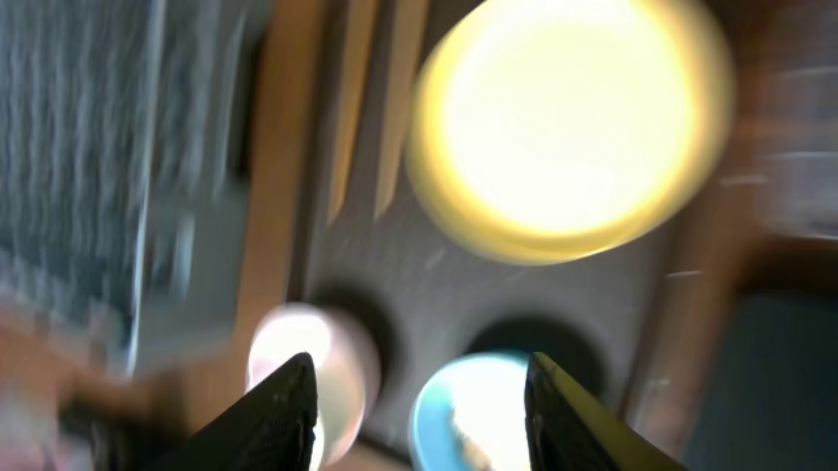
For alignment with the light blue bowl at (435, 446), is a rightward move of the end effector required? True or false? true
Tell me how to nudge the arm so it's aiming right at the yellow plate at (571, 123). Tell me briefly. About 10.3cm to the right and 2.1cm up.
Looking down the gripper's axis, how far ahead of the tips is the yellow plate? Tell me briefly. Estimated 21.7cm.
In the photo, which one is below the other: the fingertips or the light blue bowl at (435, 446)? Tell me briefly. In the photo, the light blue bowl at (435, 446) is below the fingertips.
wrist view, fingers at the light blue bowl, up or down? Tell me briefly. Needs to go down.
